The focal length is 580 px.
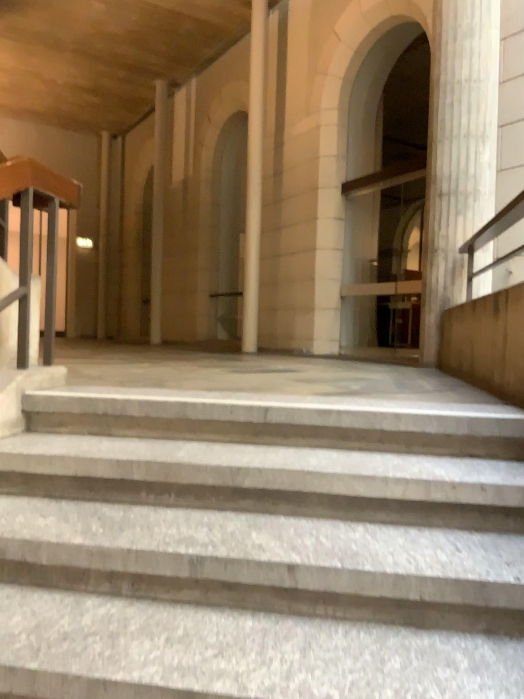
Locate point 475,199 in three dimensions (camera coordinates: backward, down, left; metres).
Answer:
(-4.53, -1.11, -1.66)

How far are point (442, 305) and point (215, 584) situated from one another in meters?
3.50

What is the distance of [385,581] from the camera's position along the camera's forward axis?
56.3 inches

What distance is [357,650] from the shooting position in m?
1.35

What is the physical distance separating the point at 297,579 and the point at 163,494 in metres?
0.64

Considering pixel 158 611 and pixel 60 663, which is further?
pixel 158 611

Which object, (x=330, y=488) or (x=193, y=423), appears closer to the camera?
(x=330, y=488)

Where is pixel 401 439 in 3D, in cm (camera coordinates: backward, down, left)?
(-211, 35, -51)

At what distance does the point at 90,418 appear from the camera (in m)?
2.26

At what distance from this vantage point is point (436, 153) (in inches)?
179

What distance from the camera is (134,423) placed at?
7.35 feet

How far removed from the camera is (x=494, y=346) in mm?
2836

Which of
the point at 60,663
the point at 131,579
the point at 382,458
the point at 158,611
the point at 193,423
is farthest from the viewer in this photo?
the point at 193,423

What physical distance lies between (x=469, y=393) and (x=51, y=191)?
6.87 feet

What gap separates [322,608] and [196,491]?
2.04 feet

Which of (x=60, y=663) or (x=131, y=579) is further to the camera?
(x=131, y=579)

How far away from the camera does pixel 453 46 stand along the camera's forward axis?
14.7 ft

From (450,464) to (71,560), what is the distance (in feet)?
3.90

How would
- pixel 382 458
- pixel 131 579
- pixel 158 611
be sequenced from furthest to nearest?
pixel 382 458, pixel 131 579, pixel 158 611

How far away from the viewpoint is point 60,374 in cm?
255

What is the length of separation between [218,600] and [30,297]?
1.53m

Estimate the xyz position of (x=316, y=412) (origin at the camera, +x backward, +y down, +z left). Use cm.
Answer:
(-211, 25, -20)

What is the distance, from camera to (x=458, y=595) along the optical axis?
141cm
